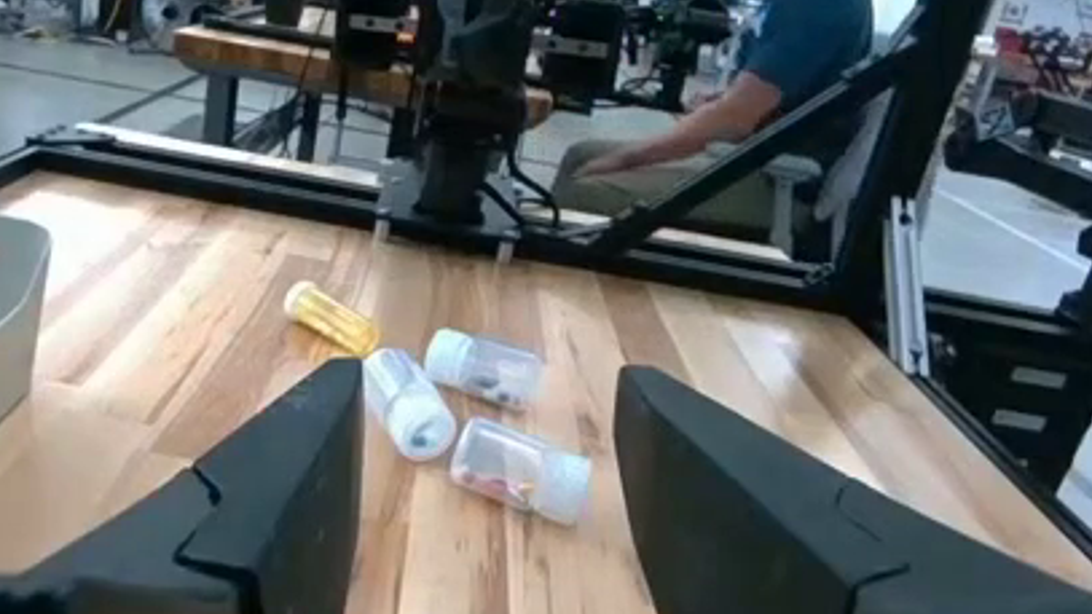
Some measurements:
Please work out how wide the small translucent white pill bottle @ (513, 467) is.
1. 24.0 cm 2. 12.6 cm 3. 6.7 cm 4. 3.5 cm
4. 3.5 cm
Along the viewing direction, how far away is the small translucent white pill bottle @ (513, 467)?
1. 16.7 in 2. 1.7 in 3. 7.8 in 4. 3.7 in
1. 16.7 in
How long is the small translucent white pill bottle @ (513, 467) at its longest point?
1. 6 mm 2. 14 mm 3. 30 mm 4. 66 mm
4. 66 mm
